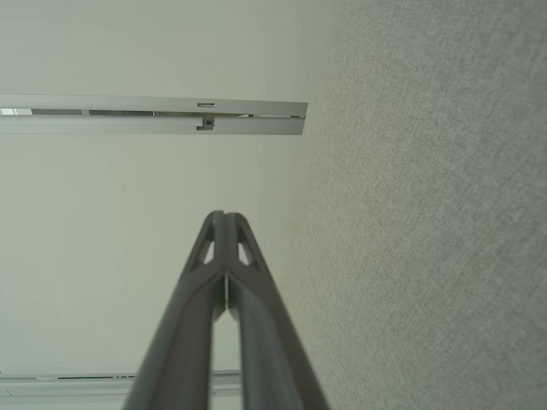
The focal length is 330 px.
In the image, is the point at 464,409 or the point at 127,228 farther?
the point at 127,228

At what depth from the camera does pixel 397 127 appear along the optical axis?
0.724 feet

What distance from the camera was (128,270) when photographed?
0.892 metres

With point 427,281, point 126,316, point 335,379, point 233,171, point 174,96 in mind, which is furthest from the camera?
point 126,316

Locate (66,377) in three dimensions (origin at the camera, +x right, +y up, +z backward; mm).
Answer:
(-758, -645, -1134)

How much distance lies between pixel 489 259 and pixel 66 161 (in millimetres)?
771

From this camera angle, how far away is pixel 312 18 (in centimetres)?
63.3

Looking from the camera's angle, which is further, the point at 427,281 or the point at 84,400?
the point at 84,400

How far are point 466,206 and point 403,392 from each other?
126mm

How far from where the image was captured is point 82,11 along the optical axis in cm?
54.4

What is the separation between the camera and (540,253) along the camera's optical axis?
141 millimetres

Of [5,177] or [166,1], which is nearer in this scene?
[166,1]

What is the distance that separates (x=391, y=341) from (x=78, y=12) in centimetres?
68.8

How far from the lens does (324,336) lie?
340 mm

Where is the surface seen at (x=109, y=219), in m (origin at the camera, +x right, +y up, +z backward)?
(-0.410, -0.037, -0.789)

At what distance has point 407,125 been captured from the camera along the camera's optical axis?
212 millimetres

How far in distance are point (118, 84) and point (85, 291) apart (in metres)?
0.619

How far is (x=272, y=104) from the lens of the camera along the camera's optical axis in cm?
71.8

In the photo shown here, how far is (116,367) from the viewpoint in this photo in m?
1.137

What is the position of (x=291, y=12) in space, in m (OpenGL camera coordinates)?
(0.034, 0.357, -0.620)

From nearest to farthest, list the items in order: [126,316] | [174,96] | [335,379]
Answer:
[335,379]
[174,96]
[126,316]

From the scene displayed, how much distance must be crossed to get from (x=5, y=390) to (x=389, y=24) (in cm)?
155.0

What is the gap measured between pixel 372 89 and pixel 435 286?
13.7 centimetres
